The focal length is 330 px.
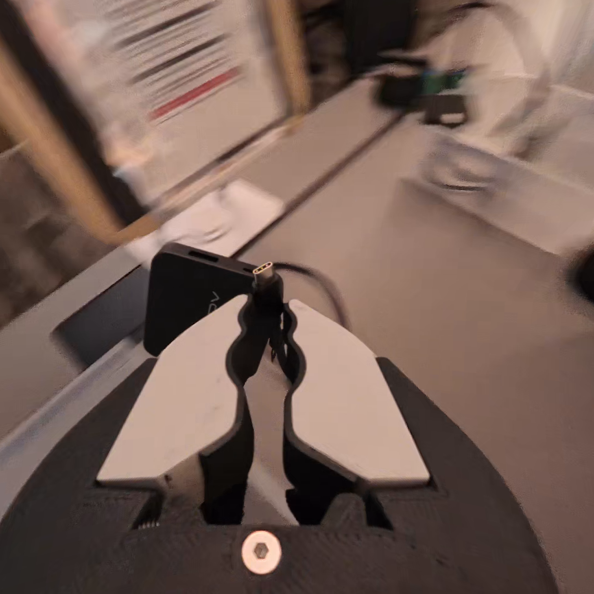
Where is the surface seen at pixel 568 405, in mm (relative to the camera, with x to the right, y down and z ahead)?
(295, 123, 375)

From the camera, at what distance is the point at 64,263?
149.3 cm

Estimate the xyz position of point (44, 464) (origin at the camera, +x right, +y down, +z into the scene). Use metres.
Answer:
(-0.050, 0.034, 0.058)

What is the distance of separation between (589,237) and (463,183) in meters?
0.20

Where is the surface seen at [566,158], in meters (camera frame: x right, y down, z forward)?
(0.436, -0.220, 0.600)

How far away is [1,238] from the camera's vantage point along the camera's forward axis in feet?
5.28

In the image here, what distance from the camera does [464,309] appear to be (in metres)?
0.45

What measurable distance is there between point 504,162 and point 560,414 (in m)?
0.32

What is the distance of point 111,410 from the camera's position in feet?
0.24

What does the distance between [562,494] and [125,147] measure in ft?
1.80

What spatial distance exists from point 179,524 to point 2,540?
0.094 ft

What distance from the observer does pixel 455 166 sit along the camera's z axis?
0.53 metres

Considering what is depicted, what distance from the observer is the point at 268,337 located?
0.15 metres

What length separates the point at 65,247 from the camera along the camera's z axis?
155.4 cm

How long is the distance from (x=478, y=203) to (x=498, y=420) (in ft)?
1.08

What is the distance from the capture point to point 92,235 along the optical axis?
62.87 inches

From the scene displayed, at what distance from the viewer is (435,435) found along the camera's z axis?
74mm

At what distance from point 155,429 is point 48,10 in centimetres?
36.5
